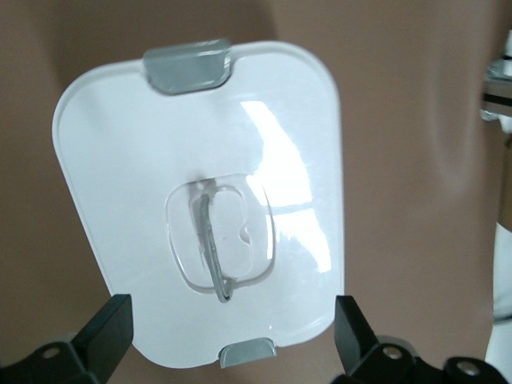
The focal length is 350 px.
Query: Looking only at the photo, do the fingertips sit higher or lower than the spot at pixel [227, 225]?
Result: Lower
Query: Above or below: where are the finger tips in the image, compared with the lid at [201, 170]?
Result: Below
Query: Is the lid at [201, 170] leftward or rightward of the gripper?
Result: Left
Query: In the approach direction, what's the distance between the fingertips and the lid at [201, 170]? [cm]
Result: Approximately 11.8 cm
